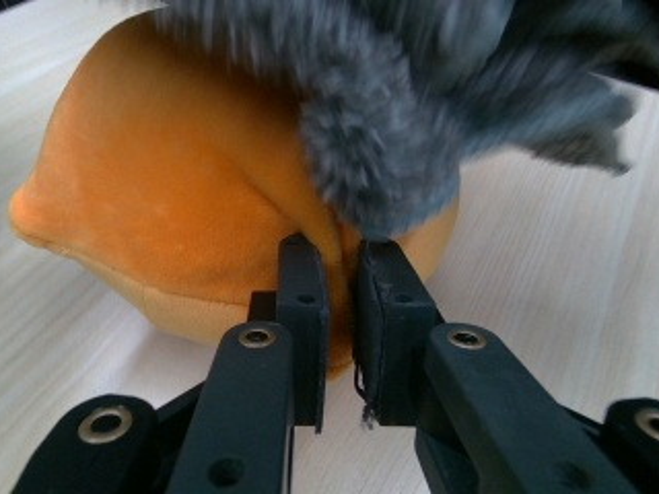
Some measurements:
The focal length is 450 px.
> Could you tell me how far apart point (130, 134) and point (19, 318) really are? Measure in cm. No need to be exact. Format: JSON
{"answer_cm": 13}
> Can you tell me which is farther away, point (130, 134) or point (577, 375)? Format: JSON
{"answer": "point (577, 375)"}
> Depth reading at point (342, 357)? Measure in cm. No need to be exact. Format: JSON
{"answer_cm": 10}
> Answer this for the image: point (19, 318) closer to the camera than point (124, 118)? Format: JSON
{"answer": false}
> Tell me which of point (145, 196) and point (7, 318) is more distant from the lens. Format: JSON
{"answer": "point (7, 318)"}
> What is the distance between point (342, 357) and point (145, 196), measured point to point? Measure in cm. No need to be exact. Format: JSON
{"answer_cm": 6}
